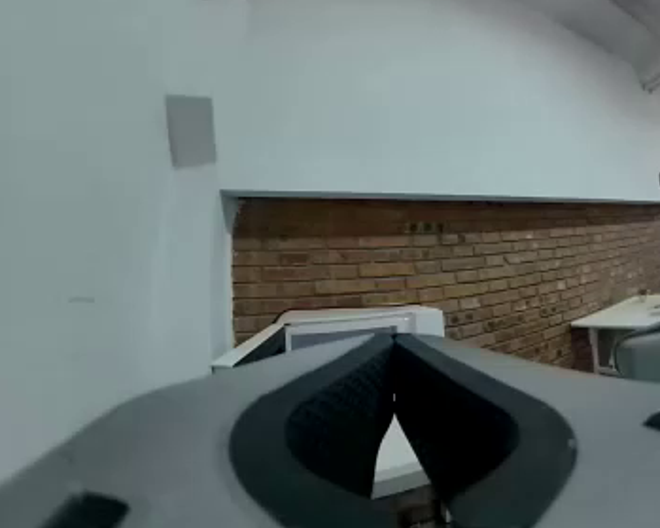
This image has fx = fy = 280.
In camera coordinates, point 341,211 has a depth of 114.2 cm.
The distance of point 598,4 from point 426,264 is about 278.7 cm.
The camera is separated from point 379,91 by 103.9 cm.
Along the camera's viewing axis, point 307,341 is 75.3 cm out.
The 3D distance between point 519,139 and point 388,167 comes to 77.0 cm.
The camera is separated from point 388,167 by 102.0 cm.
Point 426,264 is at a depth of 117.0 cm.
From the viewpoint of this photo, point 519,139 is 112.8 cm away.
